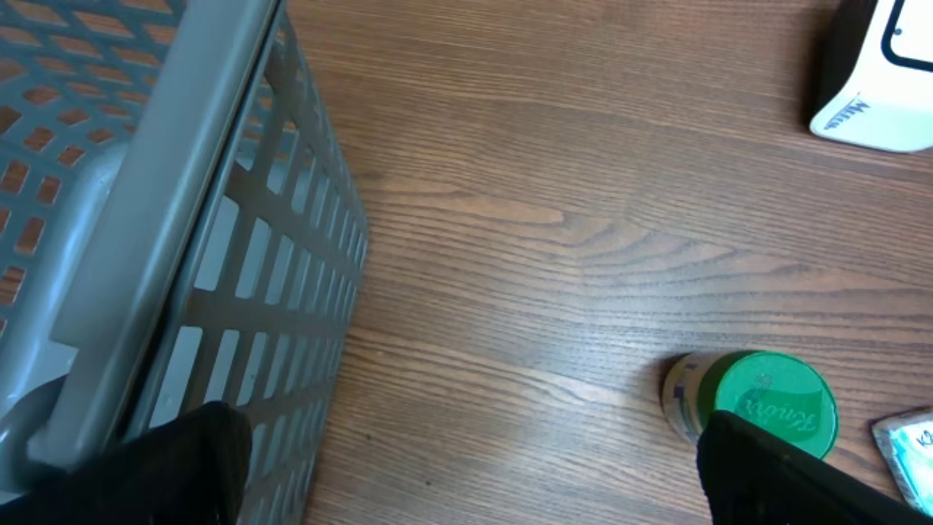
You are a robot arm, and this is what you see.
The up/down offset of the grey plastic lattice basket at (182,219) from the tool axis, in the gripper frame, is 4.2 cm up.
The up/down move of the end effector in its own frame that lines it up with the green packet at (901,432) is 16.3 cm down.
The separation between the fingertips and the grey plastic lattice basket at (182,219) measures 6.6 cm.
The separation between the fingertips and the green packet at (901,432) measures 36.5 cm.
